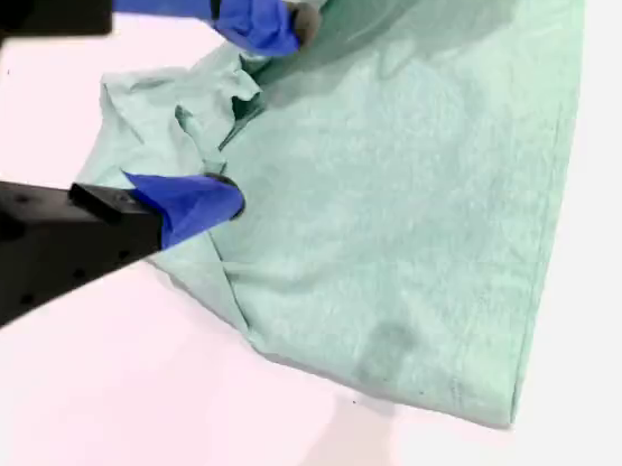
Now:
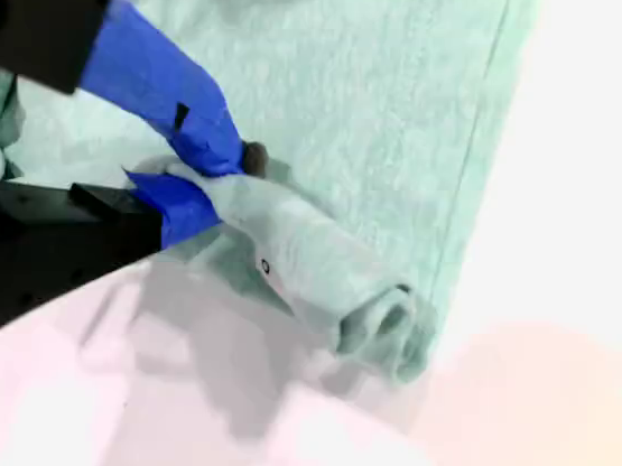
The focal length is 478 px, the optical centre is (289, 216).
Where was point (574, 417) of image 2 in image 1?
out of view
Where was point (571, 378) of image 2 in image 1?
out of view
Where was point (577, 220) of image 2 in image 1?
out of view
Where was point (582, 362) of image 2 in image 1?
out of view
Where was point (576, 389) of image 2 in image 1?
out of view
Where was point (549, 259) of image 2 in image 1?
out of view
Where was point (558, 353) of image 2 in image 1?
out of view
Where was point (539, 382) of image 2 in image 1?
out of view
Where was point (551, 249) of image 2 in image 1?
out of view
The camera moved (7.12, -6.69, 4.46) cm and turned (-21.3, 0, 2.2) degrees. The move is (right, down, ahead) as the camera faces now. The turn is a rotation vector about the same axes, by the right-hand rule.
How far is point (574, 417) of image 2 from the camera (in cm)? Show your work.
Match in image 1: out of view, so can't triangulate
Depth by eye ≈ 8.7 cm
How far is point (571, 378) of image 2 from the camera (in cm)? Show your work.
Match in image 1: out of view, so can't triangulate
Depth by eye ≈ 8.7 cm
